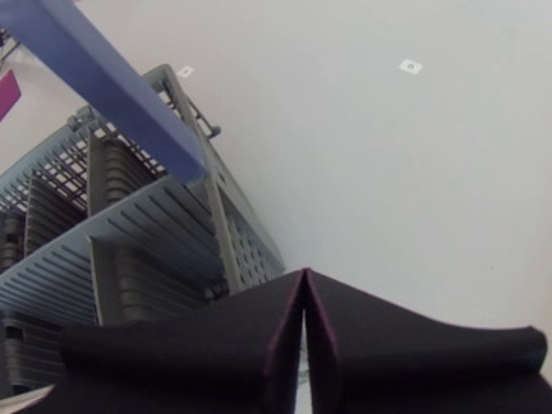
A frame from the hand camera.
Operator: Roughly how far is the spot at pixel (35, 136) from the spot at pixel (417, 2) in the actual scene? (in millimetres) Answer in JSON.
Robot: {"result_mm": 529}
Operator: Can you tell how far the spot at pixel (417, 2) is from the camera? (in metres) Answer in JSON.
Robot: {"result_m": 0.315}
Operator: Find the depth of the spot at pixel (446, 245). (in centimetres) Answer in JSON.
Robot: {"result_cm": 19.9}
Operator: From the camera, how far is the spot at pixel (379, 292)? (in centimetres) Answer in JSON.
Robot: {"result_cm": 20.0}
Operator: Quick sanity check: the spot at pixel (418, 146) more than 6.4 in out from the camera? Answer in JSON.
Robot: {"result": true}
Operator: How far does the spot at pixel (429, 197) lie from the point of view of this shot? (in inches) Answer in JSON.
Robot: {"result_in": 8.5}
